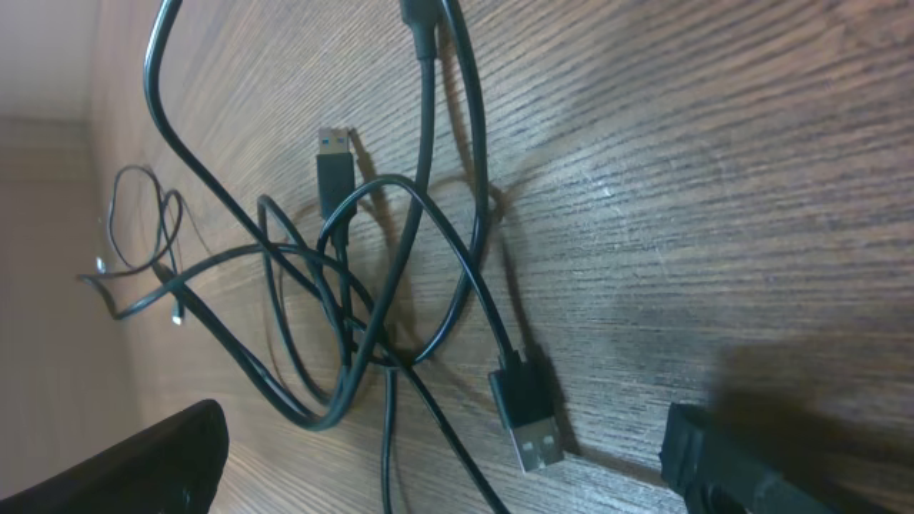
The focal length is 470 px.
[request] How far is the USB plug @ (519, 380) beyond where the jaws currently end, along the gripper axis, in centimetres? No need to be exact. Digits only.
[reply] 3
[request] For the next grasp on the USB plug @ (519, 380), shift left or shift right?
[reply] right
